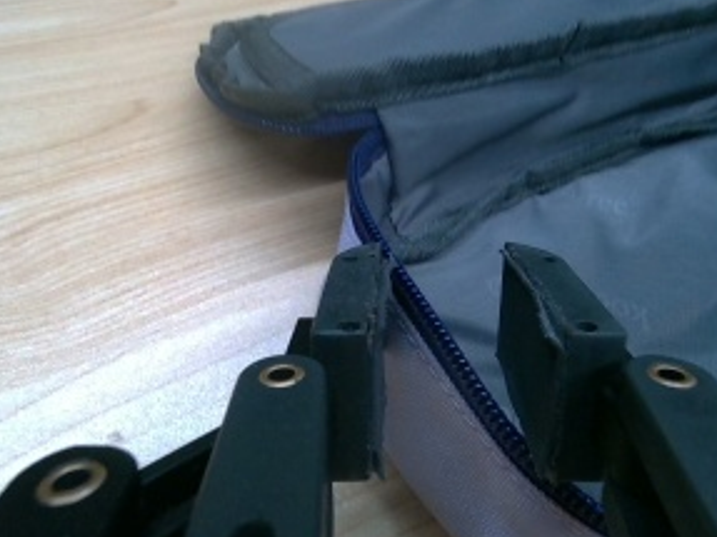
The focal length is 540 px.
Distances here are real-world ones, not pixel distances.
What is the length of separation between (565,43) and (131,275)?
0.141 metres

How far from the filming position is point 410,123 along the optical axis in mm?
147

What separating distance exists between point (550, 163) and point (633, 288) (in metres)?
0.049

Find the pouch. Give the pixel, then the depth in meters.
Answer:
(673,233), 0.165 meters

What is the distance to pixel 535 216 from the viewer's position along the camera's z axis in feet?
0.545

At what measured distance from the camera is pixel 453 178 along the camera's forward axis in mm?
164

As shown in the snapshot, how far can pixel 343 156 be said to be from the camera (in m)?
0.185

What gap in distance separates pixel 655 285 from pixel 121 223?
15.8 centimetres

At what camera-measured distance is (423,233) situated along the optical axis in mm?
160

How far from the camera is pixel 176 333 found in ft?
0.472

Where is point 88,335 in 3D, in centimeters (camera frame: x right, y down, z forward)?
(-6.8, 1.7, 14.2)

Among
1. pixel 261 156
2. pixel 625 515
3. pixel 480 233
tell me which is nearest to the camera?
pixel 625 515

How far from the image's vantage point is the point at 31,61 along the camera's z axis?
20.2cm

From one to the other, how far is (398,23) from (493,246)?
8.1cm

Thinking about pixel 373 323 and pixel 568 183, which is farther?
pixel 568 183

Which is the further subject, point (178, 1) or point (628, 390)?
point (178, 1)

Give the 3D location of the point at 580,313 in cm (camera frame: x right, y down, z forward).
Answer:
(3.1, 0.6, 7.4)

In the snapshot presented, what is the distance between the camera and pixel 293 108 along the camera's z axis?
13.8 cm
